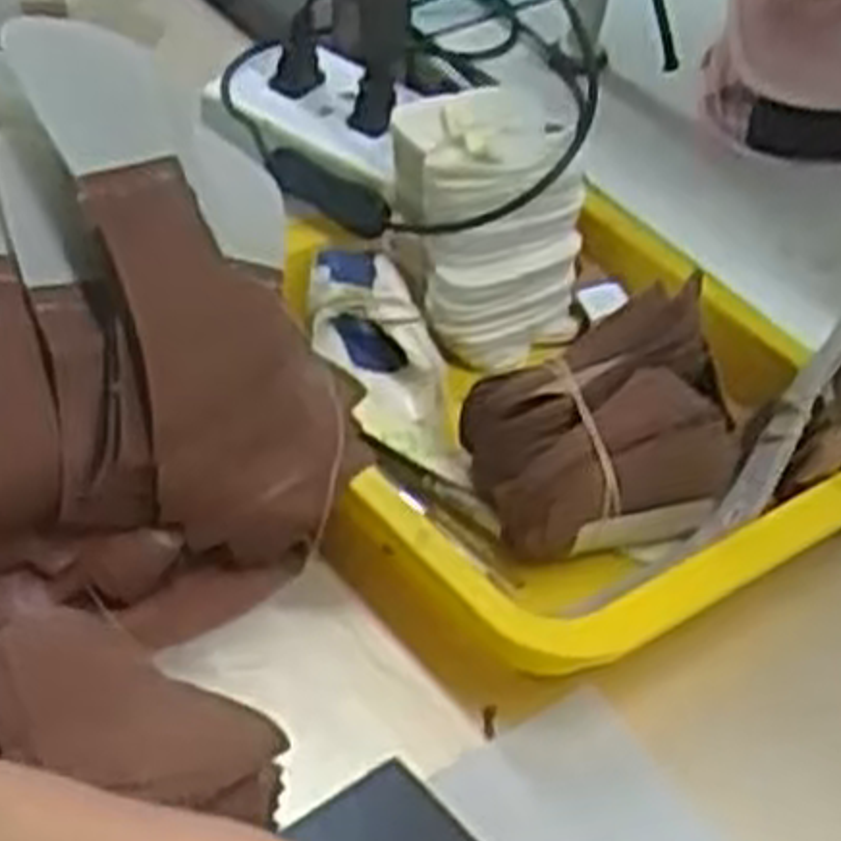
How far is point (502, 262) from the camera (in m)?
0.622
